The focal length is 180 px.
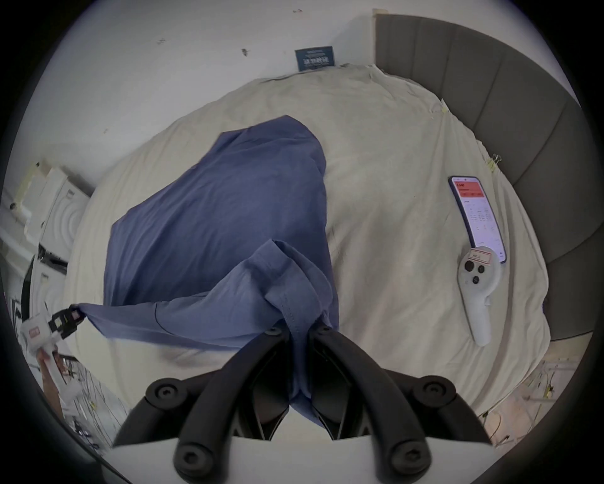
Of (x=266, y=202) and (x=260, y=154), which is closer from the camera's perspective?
(x=266, y=202)

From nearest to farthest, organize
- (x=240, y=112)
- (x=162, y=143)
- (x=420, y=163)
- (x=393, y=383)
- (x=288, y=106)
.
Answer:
(x=393, y=383) < (x=420, y=163) < (x=288, y=106) < (x=240, y=112) < (x=162, y=143)

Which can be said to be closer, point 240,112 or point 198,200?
point 198,200

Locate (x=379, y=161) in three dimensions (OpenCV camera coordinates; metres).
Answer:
(0.126, -0.133, 0.256)

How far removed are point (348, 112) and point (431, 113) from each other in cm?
20.9

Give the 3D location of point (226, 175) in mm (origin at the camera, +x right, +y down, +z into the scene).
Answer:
(-140, -122, 296)

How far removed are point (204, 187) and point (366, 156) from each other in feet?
0.981

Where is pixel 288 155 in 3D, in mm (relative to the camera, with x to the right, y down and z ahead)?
(-25, -148, 281)

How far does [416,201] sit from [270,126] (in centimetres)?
29.4

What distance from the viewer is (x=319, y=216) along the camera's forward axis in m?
0.236

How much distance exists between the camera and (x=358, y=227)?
0.749 ft

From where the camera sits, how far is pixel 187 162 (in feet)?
1.240

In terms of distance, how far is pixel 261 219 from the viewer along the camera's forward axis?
0.252m

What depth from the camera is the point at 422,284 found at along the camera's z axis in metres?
0.188

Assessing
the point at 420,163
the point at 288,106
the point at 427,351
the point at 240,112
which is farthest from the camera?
the point at 240,112

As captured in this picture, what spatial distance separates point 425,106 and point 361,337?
526 millimetres

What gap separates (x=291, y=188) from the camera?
0.256 m

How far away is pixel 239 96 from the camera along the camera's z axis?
0.525m

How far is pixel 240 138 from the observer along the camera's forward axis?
300 mm

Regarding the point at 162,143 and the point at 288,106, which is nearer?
the point at 288,106

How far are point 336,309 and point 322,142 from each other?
0.920 ft

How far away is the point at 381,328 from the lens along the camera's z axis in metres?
0.180

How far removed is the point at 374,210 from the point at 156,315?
354mm
